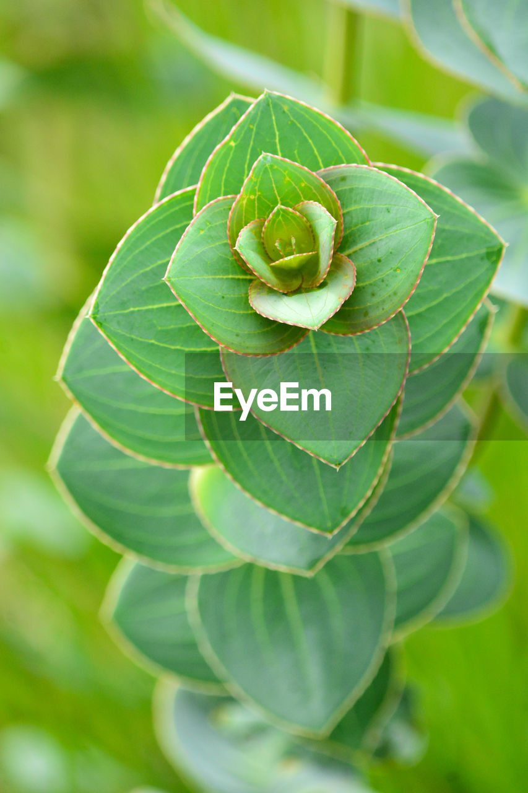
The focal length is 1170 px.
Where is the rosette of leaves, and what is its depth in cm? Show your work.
Position in the image: (281, 487)
Opposite edges: (276, 787), (285, 96)
Apparent span = sqrt((285 - 276)^2 + (787 - 96)^2) = 691 px
True span: about 15.0 cm
Depth = focal length * true span / apparent span = 1170 * 15.0 / 691 = 25.4 cm
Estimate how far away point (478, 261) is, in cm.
24.6
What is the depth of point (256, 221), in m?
0.235
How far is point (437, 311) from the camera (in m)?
0.249
